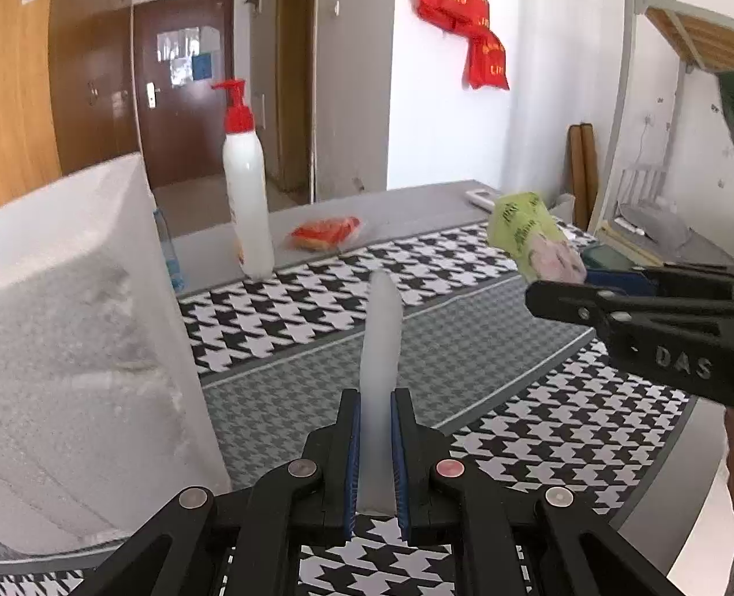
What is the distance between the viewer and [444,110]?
1.34 m

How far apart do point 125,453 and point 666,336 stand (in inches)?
7.63

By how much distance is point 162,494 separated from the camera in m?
0.13

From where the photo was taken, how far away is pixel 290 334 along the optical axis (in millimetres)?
286

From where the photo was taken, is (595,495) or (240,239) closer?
(595,495)

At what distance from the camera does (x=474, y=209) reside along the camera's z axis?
528mm

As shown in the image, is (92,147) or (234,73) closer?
(92,147)

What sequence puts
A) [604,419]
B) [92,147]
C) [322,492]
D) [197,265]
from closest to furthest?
[322,492] → [604,419] → [197,265] → [92,147]

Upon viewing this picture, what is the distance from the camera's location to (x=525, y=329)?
0.29 m

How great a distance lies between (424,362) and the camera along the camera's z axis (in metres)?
0.26

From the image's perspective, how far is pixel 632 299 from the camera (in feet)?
0.35

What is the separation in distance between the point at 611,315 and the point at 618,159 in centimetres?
145.1

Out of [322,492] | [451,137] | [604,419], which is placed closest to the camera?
[322,492]

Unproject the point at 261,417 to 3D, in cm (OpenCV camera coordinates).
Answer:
(-7.0, 7.9, 21.8)

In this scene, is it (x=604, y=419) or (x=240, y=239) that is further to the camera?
(x=240, y=239)

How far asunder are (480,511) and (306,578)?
0.13 meters

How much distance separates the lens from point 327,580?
13.5 centimetres

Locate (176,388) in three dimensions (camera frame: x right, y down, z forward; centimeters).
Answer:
(-7.7, 3.6, 12.6)

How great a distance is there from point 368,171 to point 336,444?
5.083ft

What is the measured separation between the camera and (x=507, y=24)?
1202mm

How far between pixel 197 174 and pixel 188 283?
3.50 meters

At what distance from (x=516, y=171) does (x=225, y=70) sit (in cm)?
288.7

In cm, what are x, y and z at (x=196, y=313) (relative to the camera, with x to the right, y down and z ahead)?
(-16.0, 1.4, 30.6)
